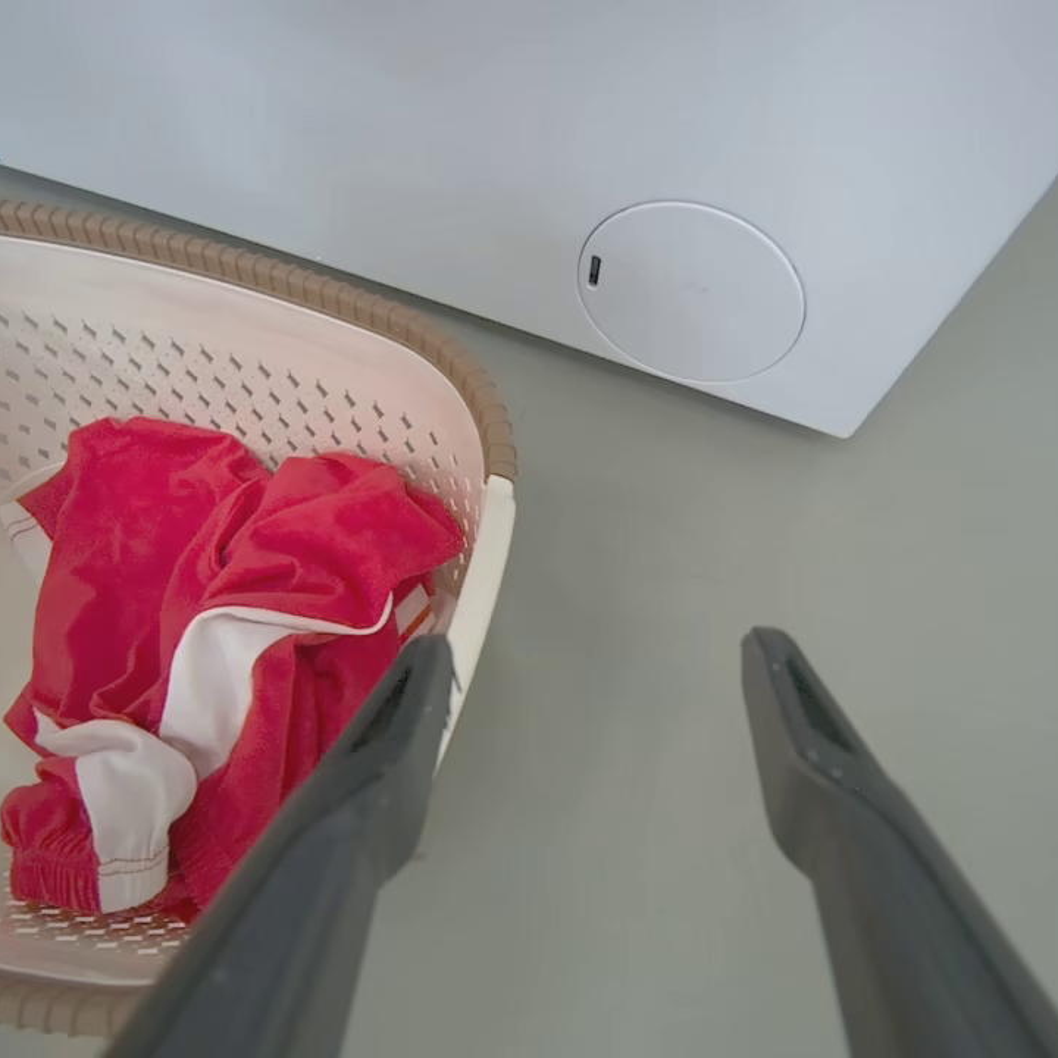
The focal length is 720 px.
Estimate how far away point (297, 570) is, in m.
0.27
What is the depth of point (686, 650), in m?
0.37
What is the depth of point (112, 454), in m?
0.34
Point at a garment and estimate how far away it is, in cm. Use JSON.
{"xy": [235, 575], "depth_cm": 26.4}
